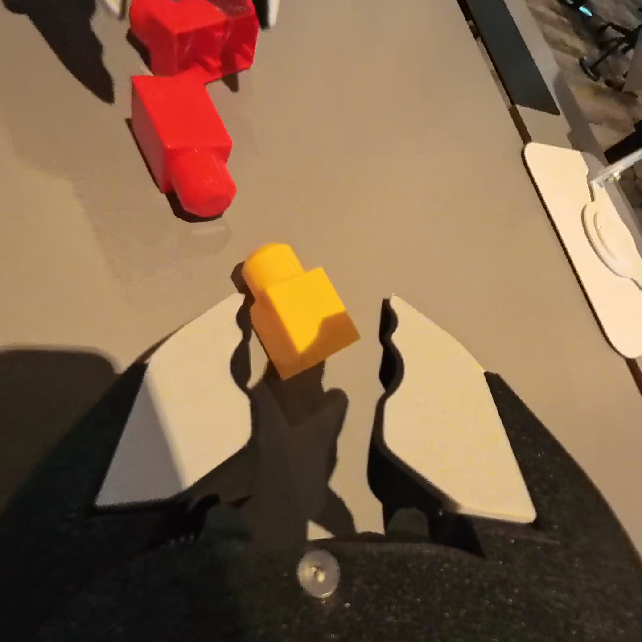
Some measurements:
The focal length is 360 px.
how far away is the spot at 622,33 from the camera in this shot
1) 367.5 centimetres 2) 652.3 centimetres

1

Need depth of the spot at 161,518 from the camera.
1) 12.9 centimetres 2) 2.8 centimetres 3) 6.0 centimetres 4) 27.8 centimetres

3

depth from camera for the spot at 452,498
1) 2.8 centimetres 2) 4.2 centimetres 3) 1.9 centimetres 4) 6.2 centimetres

4

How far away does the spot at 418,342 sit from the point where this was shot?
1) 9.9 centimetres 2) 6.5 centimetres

1

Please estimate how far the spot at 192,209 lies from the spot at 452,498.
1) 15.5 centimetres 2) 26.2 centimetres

1

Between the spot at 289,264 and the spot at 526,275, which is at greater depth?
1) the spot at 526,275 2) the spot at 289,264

1

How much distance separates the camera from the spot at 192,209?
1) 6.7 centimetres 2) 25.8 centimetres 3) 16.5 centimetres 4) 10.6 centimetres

3

